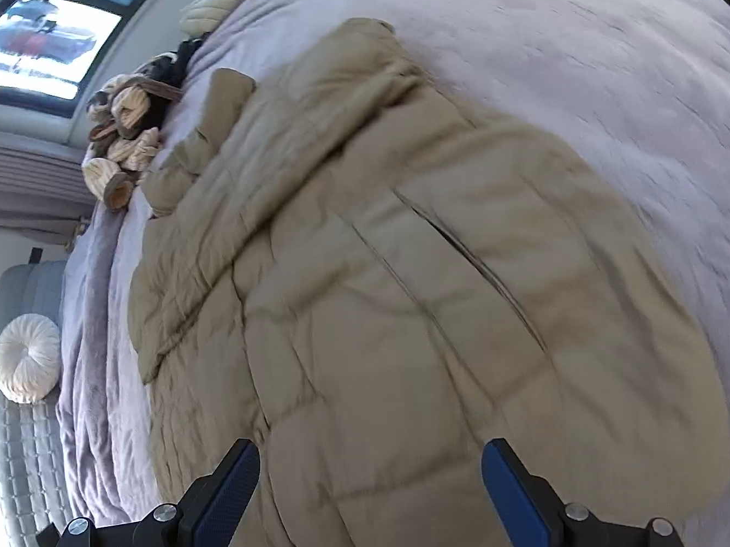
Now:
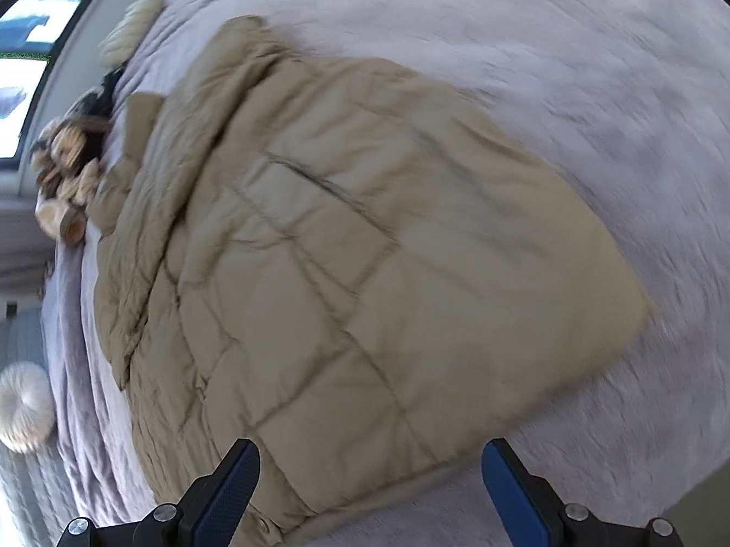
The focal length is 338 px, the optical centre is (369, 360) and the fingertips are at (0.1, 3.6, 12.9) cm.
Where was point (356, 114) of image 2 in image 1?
[524, 194]
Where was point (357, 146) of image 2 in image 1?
[524, 234]
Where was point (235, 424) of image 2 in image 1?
[310, 489]
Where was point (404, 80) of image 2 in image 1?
[580, 174]
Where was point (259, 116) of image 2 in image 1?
[396, 146]
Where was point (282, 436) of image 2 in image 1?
[370, 518]
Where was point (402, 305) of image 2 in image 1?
[544, 430]
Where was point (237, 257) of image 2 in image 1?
[347, 308]
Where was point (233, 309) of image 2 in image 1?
[328, 364]
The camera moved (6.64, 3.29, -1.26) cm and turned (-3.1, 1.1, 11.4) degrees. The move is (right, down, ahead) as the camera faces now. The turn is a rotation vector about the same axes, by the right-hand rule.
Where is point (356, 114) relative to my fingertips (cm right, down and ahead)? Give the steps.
Match in image 1: (524, 194)
Lens distortion: too large to triangulate
Estimated depth ≈ 15.6 cm
Right of the camera ≈ -0.8 cm
Down from the camera ≈ -14.0 cm
Offset = (right, down, depth) − fingertips = (-0.8, -14.0, 15.6) − (0.1, 3.6, 12.9) = (-0.9, -17.6, 2.7) cm
Would the fingertips close on that exact spot? no
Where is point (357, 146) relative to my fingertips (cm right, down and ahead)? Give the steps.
Match in image 1: (524, 234)
Lens distortion: too large to triangulate
Estimated depth ≈ 15.7 cm
Right of the camera ≈ -0.7 cm
Down from the camera ≈ -11.6 cm
Offset = (right, down, depth) − fingertips = (-0.7, -11.6, 15.7) − (0.1, 3.6, 12.9) = (-0.8, -15.2, 2.8) cm
Would the fingertips close on that exact spot? no
